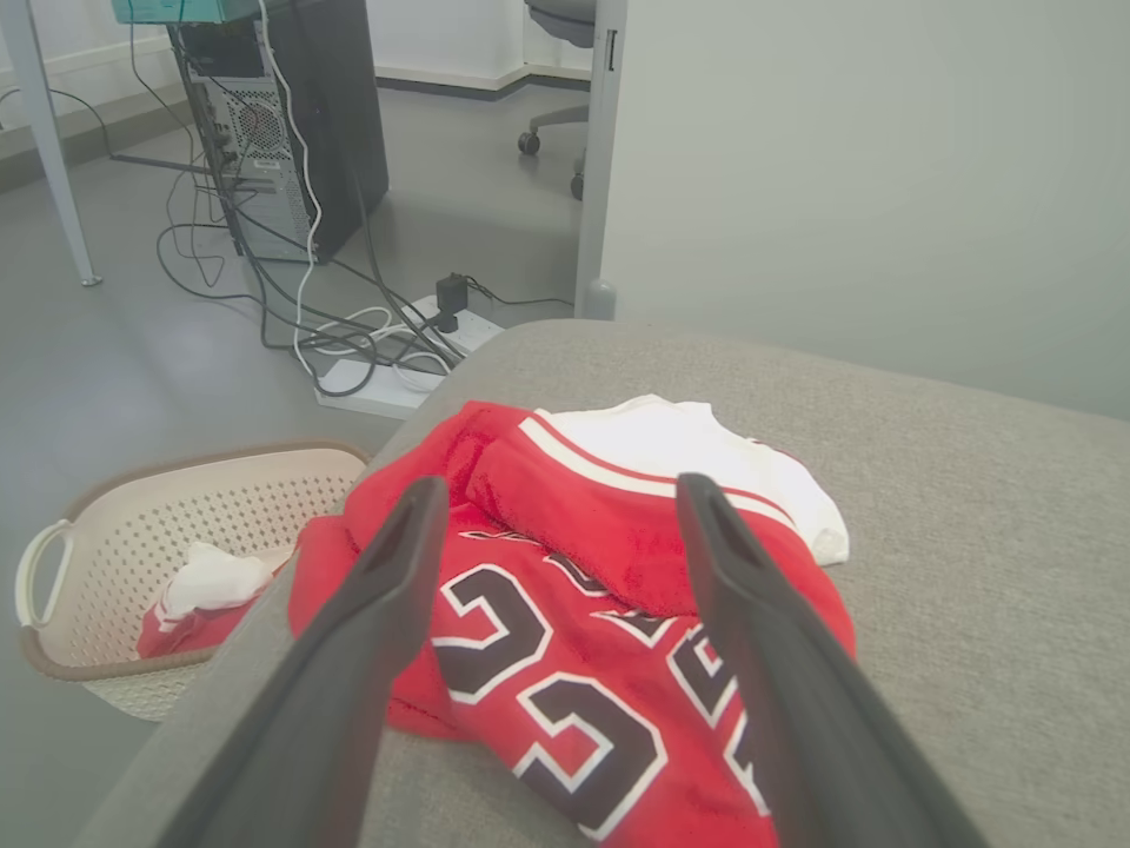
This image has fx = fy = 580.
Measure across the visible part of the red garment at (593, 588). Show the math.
Actual span ≈ 10.8 cm
Opposite edges: (499, 758), (654, 480)
Span in the image = √((654 - 499)² + (758 - 480)²) = 318 px
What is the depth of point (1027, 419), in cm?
34.7
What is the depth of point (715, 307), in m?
0.68
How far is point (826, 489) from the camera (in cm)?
28.2
